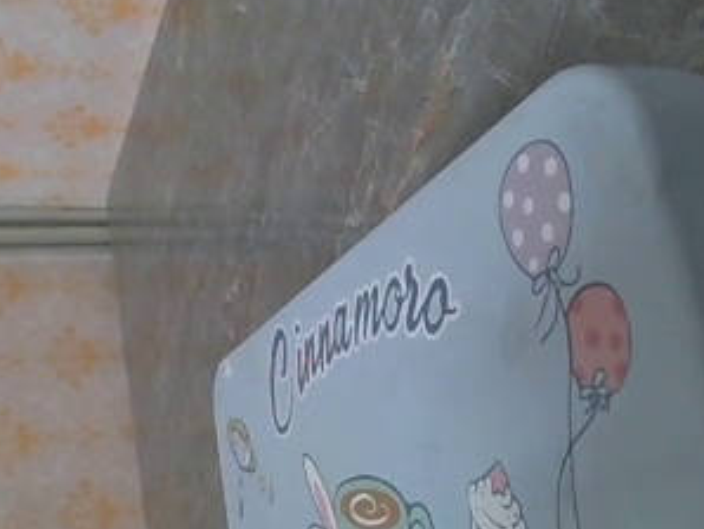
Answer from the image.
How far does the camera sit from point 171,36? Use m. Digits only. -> 0.582
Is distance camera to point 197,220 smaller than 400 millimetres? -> No.
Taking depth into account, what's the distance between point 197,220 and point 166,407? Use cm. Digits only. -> 14.9
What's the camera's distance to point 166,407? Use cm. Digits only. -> 61.4
